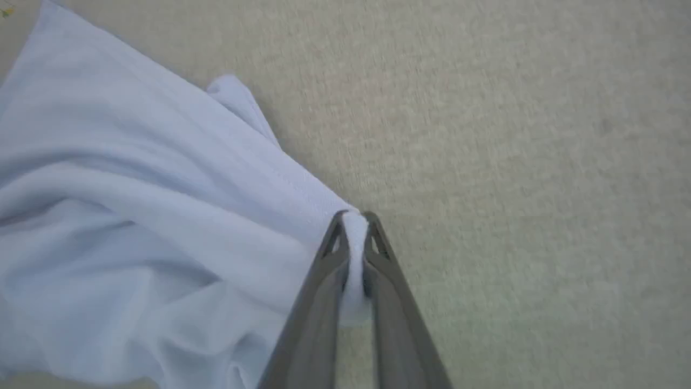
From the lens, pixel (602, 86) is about 116 millimetres away.
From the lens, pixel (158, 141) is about 145 millimetres away.
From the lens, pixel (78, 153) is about 156 millimetres away.
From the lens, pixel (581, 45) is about 120 millimetres away.
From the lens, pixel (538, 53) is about 123 millimetres away.
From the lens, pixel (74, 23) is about 193 millimetres away.
